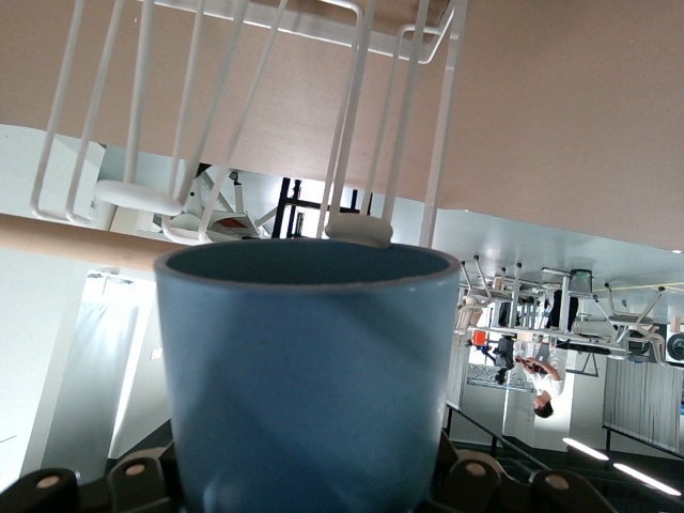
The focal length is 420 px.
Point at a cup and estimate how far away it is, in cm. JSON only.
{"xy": [305, 374], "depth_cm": 8.0}
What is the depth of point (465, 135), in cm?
35.9
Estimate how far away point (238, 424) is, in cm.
8.4
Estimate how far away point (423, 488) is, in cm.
10.2
